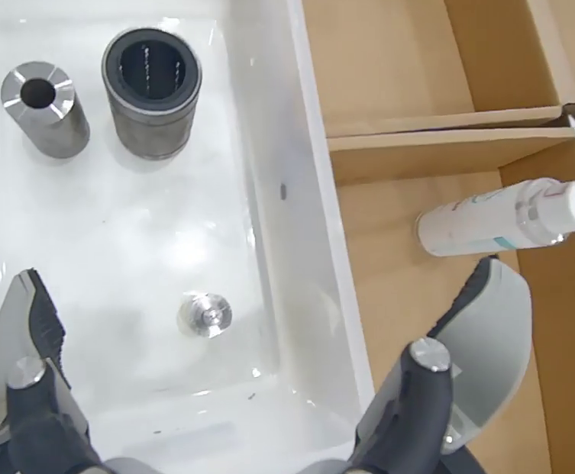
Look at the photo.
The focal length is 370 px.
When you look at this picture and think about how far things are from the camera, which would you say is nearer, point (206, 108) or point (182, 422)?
point (182, 422)
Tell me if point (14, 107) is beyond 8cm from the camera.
yes
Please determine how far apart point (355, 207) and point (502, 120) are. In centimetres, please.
11.4
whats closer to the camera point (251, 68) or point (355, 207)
point (251, 68)
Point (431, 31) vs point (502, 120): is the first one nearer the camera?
no
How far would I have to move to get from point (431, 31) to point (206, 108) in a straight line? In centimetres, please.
22.1
